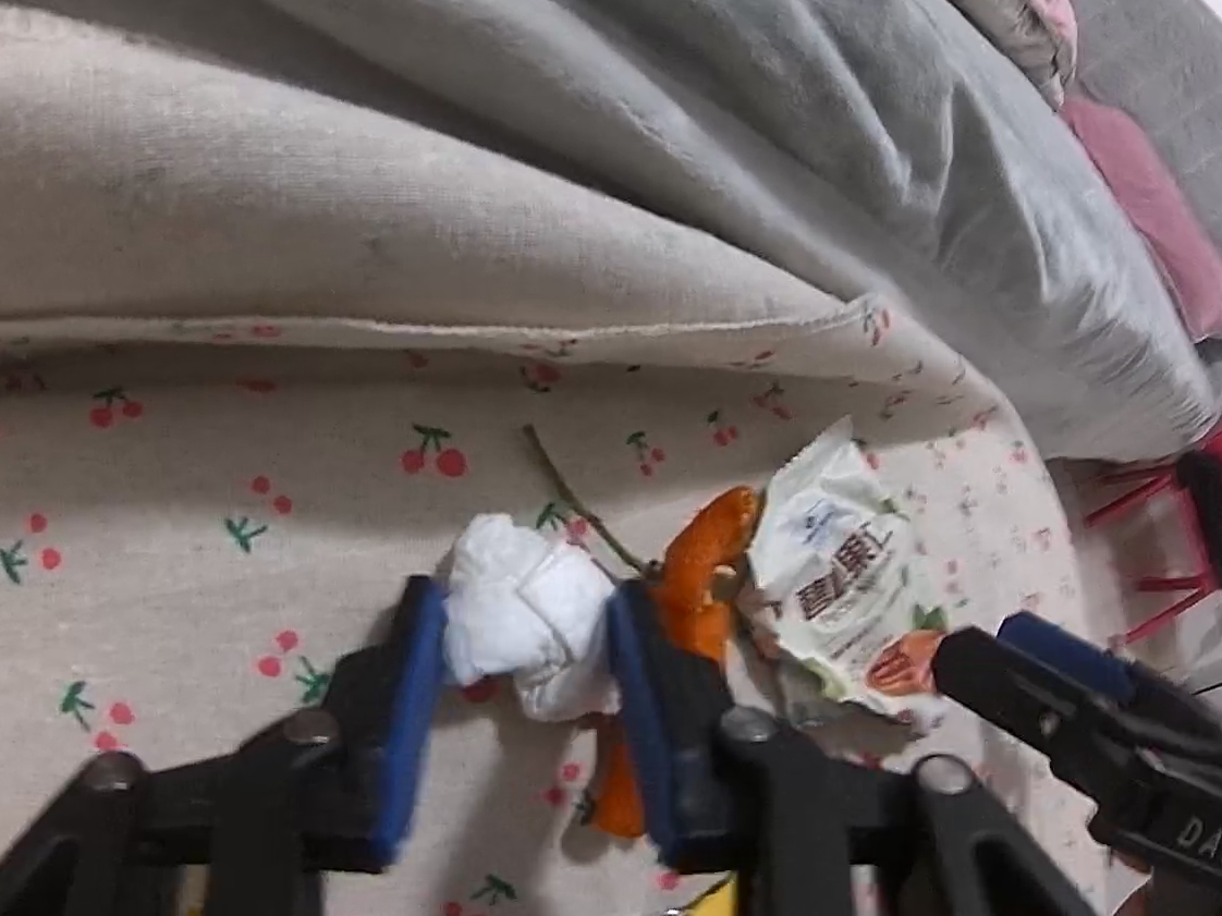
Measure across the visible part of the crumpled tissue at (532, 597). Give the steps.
Actual span ≈ 3.7 cm
Opposite edges: (532, 528), (532, 719)
Apparent span = 719 − 528 = 191 px
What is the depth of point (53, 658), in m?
0.096
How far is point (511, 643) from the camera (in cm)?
11.2
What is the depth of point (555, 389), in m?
0.169
